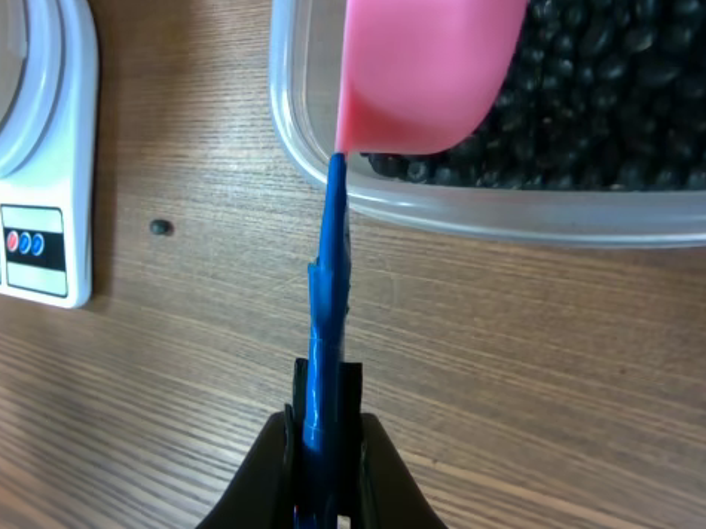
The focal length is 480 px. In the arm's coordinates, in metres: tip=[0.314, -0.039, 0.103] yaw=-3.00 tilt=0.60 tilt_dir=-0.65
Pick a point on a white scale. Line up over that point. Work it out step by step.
White scale: pixel (15, 187)
Going straight down, the gripper lands at: (449, 342)
Error right in the picture ≈ -0.269 m
Error up in the picture ≈ 0.078 m
Picture right, in the arm's axes = (cos(yaw), sin(yaw)) = (cos(-3.00), sin(-3.00)) = (-0.990, -0.141)
Picture up, in the arm's axes = (-sin(yaw), cos(yaw)) = (0.141, -0.990)
Move = error right × picture right + error up × picture up = -0.269 × (-0.990, -0.141) + 0.078 × (0.141, -0.990) = (0.277, -0.039) m
Goal = tip + move = (0.314, -0.039) + (0.277, -0.039) = (0.591, -0.078) m
Distance to move = √(0.277² + (-0.039)²) = 0.280 m
Already lined up (within 0.02 m)? 0.280 ≥ 0.02, so no
